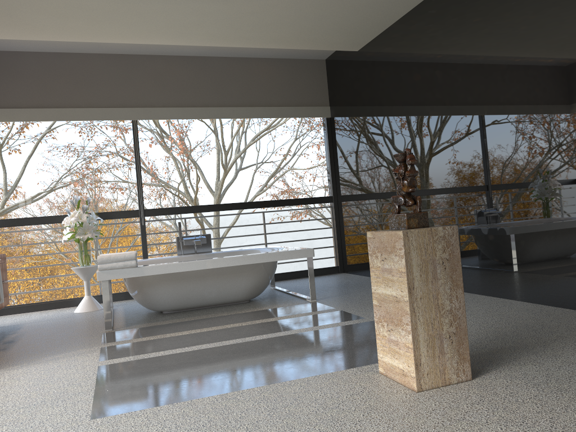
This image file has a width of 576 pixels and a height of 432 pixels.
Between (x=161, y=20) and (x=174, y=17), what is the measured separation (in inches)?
5.4

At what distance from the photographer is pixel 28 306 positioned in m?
5.67

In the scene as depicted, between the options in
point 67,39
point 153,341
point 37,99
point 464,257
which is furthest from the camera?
point 37,99

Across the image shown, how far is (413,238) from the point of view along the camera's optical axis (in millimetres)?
2171

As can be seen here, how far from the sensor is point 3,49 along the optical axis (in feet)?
18.6

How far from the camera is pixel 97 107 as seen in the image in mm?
5991

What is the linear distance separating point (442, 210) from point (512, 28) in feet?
5.58

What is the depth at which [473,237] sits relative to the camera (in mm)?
4370

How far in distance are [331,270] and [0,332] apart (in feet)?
13.1

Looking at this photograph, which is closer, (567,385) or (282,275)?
(567,385)

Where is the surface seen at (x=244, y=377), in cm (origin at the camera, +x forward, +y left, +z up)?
(256, 22, -86)

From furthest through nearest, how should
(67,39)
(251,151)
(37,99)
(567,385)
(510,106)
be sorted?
(251,151) > (37,99) > (67,39) > (510,106) > (567,385)

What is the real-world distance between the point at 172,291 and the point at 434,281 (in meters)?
2.99

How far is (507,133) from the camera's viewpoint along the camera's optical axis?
3.90 meters

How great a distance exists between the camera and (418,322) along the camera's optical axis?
2.16 m

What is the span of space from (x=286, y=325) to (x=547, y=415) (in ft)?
7.09

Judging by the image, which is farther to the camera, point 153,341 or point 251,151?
point 251,151

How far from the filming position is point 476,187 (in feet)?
14.0

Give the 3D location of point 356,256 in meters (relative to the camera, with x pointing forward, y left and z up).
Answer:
(6.53, -0.90, -0.59)

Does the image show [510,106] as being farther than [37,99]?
No

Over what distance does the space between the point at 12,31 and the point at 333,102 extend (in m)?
3.88

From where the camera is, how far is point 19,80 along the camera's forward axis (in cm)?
573

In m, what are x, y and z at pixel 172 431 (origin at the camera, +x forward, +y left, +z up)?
(1.95, 0.45, -0.86)
